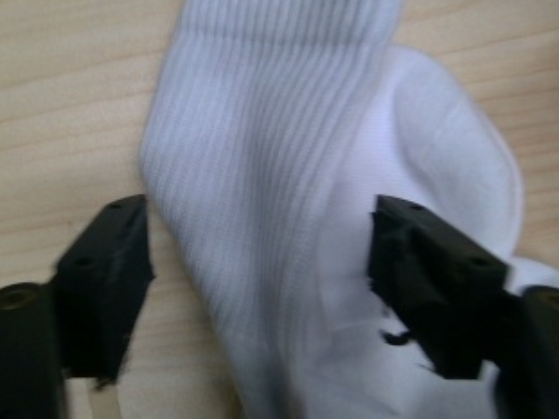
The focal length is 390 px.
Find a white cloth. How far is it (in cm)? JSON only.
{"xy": [311, 117], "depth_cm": 10.9}
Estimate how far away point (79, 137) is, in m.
0.13
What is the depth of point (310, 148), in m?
0.11
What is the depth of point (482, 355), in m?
0.07
